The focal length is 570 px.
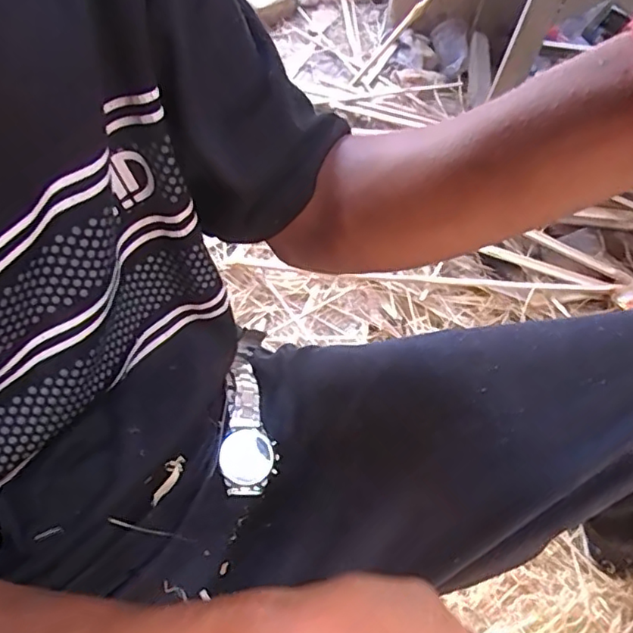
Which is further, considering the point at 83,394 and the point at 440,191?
the point at 83,394

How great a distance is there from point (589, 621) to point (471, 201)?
0.615 meters

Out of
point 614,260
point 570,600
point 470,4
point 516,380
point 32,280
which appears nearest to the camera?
point 32,280

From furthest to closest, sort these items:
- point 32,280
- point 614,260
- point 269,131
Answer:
point 614,260 > point 269,131 > point 32,280

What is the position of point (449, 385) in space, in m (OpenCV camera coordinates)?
(0.085, 0.045, 0.364)

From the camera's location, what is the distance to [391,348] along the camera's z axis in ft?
1.320

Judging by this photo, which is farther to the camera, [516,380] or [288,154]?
[516,380]

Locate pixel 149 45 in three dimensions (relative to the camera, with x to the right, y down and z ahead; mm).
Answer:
(-75, -121, 254)

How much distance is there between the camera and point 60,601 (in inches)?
9.29

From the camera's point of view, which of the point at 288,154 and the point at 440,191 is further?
the point at 288,154

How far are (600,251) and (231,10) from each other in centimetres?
92.7

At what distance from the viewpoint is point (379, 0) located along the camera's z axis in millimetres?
1585

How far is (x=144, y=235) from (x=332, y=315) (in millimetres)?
587

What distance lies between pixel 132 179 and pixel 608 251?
3.314 ft

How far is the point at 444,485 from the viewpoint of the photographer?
0.337m

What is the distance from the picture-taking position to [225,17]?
0.918 ft

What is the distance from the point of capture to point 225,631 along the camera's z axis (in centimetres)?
21.2

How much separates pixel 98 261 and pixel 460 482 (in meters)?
0.237

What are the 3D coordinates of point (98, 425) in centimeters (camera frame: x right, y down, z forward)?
(-12.8, 6.4, 33.3)

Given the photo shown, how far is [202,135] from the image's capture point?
275 millimetres

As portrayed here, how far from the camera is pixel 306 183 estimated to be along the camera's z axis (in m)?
0.311

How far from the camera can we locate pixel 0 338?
0.851 feet

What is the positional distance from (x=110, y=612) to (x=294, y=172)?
22.4 cm
